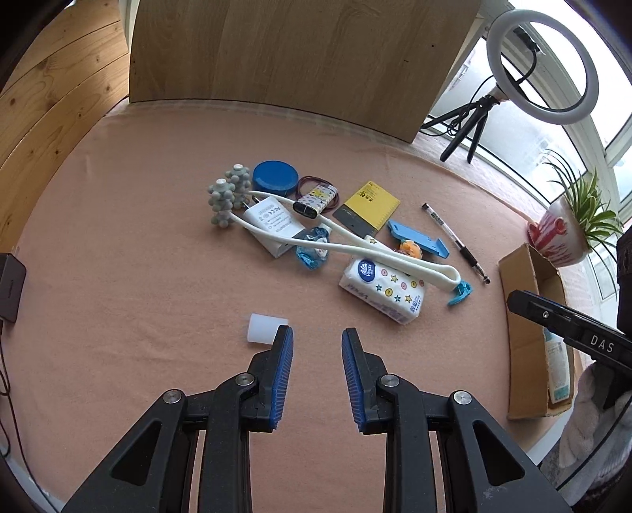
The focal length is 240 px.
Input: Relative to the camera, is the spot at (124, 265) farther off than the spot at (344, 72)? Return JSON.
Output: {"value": false}
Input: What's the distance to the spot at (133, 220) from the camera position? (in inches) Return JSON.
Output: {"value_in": 7.3}
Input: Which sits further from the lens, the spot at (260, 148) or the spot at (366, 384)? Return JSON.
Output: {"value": "spot at (260, 148)"}
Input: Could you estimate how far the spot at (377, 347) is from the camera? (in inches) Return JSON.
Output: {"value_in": 8.0}
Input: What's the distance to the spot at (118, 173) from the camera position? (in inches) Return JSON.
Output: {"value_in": 7.9}
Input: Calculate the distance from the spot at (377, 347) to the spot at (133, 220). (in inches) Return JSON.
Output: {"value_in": 10.3}
